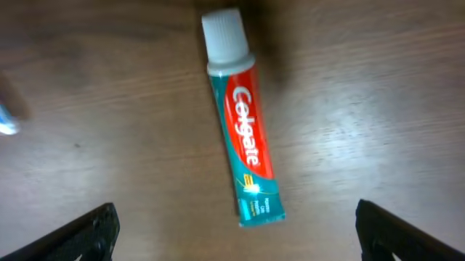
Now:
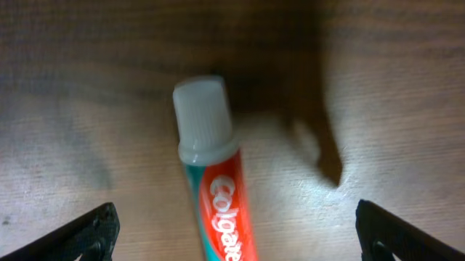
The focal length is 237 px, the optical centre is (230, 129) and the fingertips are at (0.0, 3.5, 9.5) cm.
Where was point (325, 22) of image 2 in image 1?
out of view
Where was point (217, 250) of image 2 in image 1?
[240, 152]
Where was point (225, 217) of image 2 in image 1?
[245, 121]
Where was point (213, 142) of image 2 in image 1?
[234, 58]
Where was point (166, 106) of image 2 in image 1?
[194, 37]
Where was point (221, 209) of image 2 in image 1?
[242, 115]
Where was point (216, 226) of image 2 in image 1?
[238, 130]
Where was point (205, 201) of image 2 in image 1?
[229, 107]
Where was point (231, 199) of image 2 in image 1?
[250, 107]
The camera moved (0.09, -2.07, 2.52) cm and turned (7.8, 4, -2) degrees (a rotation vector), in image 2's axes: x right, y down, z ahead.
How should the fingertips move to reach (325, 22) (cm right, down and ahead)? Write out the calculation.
Same point in image 1: out of view, so can't triangulate
Depth ≈ 7.9 cm
Right of the camera = (x - centre x) * depth / focal length = (325 - 230) * 7.9 / 237 = 3.2 cm
Down from the camera = (y - centre y) * depth / focal length = (22 - 129) * 7.9 / 237 = -3.6 cm
From the fingertips = (right, down, depth) - fingertips = (3.2, -3.6, 7.9) - (0.0, 3.5, 9.5) = (3.2, -7.1, -1.6) cm
Would closing now pinch that exact spot? no
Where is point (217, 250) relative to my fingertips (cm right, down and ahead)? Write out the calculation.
Same point in image 1: (240, 152)
Lens distortion: small
With the camera's turn undone = (240, 152) rotated by (-7.8, -4, 2) degrees = (222, 185)
Disparity in y = 185 - 250 = -65 px
Pixels from centre = 185 - 129 = 56 px
Depth = (focal length * move down - pixels from centre * move ahead) / disparity = (237 * (-2.07) - 56 * 2.52) / (-65) = (-490.59 - 141.12) / (-65) = -631.71 / (-65) = 9.7 cm
Right of the camera = (x - centre x) * depth / focal length = (217 - 230) * 9.7 / 237 = -0.5 cm
Down from the camera = (y - centre y) * depth / focal length = (250 - 129) * 9.7 / 237 = 5.0 cm
From the fingertips = (right, down, depth) - fingertips = (-0.5, 5.0, 9.7) - (0.0, 3.5, 9.5) = (-0.5, 1.5, 0.2) cm
Would closing now pinch that exact spot? maybe
